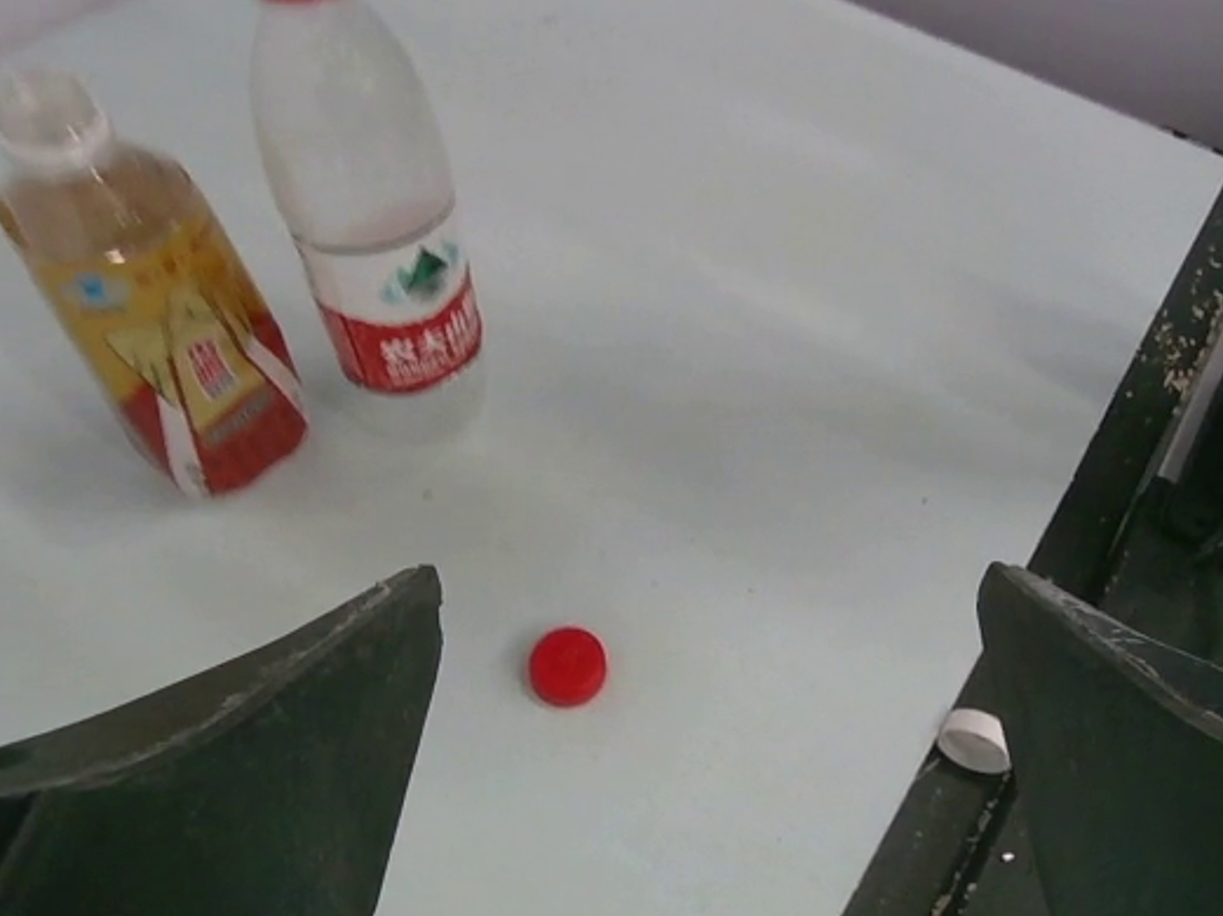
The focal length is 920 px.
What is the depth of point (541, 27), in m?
0.651
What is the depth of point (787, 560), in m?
0.417
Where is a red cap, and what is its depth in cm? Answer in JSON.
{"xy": [569, 668], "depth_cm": 37.0}
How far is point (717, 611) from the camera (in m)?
0.399
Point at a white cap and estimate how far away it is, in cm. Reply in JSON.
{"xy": [973, 738], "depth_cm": 36.8}
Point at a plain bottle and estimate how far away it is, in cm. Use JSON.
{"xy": [346, 123], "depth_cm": 29.9}
